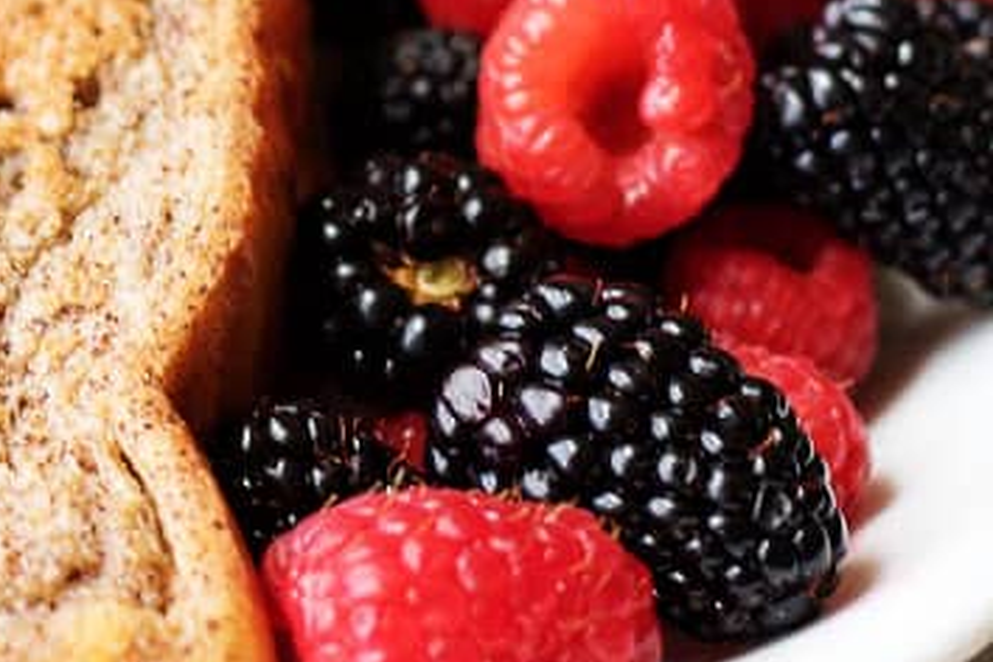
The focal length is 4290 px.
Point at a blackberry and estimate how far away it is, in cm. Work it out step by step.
Pixel: (646, 453)
Endpoints: (478, 340), (831, 582)
Apparent size = √((831 − 478)² + (582 − 340)²) = 428 px
Real size ≈ 2.7 cm
Depth = focal length × real size ÷ apparent size = 4290 × 2.7 ÷ 428 = 27.1 cm
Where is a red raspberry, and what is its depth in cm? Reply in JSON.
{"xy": [453, 640], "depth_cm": 25.9}
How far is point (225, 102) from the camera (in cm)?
29.9
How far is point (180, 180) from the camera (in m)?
0.295
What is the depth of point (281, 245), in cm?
29.9
